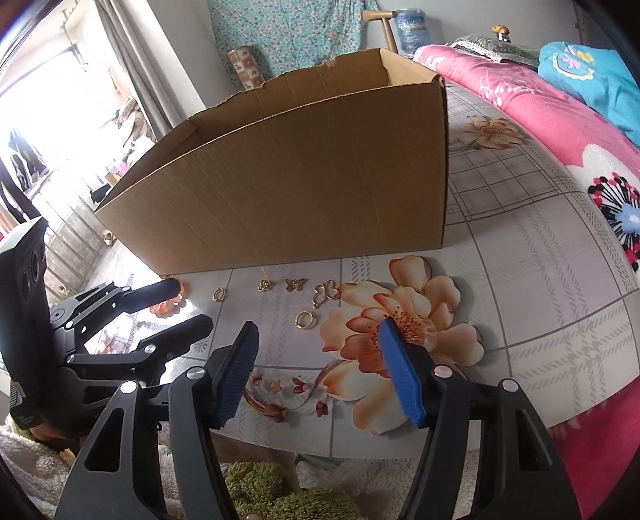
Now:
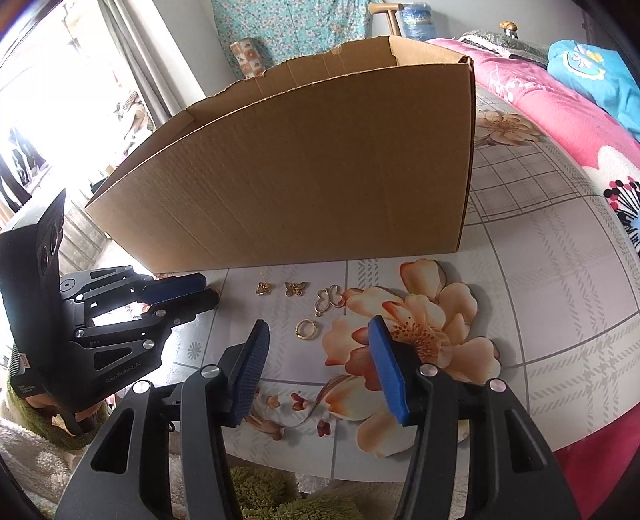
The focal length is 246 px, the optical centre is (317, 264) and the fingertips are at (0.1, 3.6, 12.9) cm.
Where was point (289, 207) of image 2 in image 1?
[287, 210]
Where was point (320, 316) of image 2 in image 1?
[317, 308]
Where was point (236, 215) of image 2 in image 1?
[239, 218]
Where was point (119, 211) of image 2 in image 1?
[129, 213]
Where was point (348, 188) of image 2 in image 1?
[338, 194]
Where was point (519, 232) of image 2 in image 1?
[501, 228]
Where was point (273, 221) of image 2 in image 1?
[272, 223]
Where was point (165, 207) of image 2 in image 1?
[174, 210]
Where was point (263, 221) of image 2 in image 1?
[264, 223]
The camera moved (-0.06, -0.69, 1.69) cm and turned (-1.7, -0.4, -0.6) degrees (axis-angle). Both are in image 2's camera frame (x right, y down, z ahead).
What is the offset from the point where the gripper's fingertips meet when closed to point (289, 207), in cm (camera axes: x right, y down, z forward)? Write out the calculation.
Same point in image 1: (287, 210)
Lens distortion: small
Corrected for the turn = (287, 210) rotated by (1.7, 0.4, 0.6) degrees = (289, 202)
Disparity in y = 202 - 207 = -5 px, too small to triangulate
Depth ~ 12.6 cm
Right of the camera = (x - centre x) * depth / focal length = (289 - 317) * 12.6 / 246 = -1.4 cm
Down from the camera = (y - centre y) * depth / focal length = (207 - 264) * 12.6 / 246 = -2.9 cm
Offset = (right, down, depth) - fingertips = (-1.4, -2.9, 12.6) - (0.1, 3.6, 12.9) = (-1.5, -6.5, -0.3) cm
If I closed now, would that point be between the fingertips? no
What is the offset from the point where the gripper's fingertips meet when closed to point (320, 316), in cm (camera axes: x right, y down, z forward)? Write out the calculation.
Same point in image 1: (317, 308)
Lens distortion: small
Corrected for the turn = (317, 308) rotated by (1.7, 0.4, 0.6) degrees = (318, 301)
Disparity in y = 301 - 316 = -15 px
Pixels from centre = 301 - 264 = 37 px
Depth = (focal length * move down - pixels from centre * move ahead) / disparity = (246 * (-0.69) - 37 * 1.69) / (-15) = (-169.74 - 62.53) / (-15) = -232.27 / (-15) = 15.5 cm
Right of the camera = (x - centre x) * depth / focal length = (320 - 317) * 15.5 / 246 = 0.2 cm
Down from the camera = (y - centre y) * depth / focal length = (316 - 264) * 15.5 / 246 = 3.3 cm
Offset = (right, down, depth) - fingertips = (0.2, 3.3, 15.5) - (0.1, 3.6, 12.9) = (0.1, -0.3, 2.6) cm
If I closed now, would that point be between the fingertips? no
